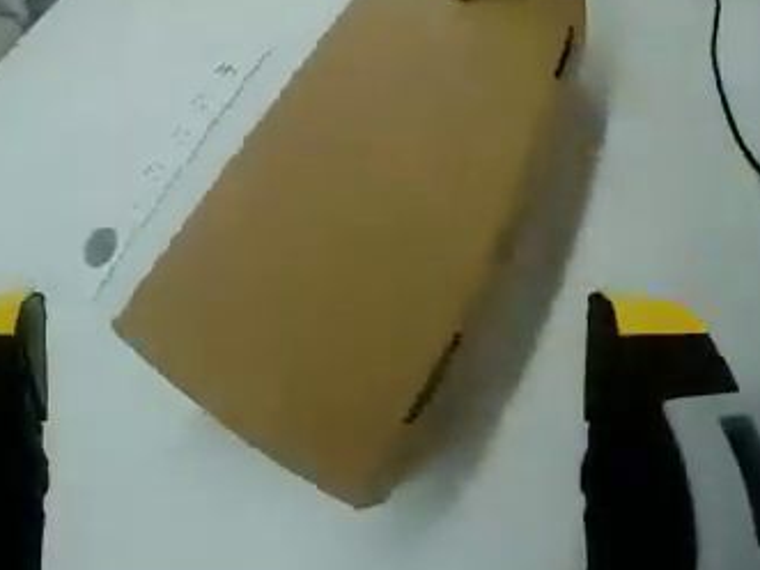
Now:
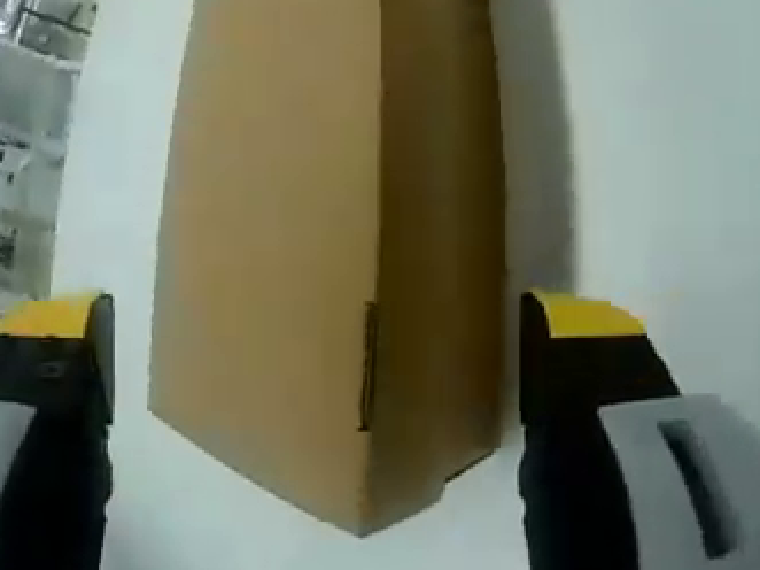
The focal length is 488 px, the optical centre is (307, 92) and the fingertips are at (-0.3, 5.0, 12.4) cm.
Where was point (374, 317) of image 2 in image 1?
[455, 345]
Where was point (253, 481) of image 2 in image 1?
[236, 433]
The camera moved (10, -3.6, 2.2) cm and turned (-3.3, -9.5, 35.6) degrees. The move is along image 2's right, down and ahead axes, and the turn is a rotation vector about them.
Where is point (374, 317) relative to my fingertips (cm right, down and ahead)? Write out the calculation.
Same point in image 1: (455, 345)
Lens distortion: too large to triangulate
Depth by eye ≈ 12.7 cm
Right of the camera ≈ 1.9 cm
Down from the camera ≈ 6.4 cm
From the fingertips = (right, down, depth) − fingertips = (1.9, 6.4, 12.7) − (-0.3, 5.0, 12.4) = (2.2, 1.4, 0.3) cm
Between the fingers? maybe
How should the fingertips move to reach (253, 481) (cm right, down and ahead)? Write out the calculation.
Same point in image 1: (236, 433)
Lens distortion: too large to triangulate
Depth by eye ≈ 13.8 cm
Right of the camera ≈ -2.0 cm
Down from the camera ≈ 14.5 cm
From the fingertips = (right, down, depth) − fingertips = (-2.0, 14.5, 13.8) − (-0.3, 5.0, 12.4) = (-1.7, 9.5, 1.4) cm
Between the fingers? no
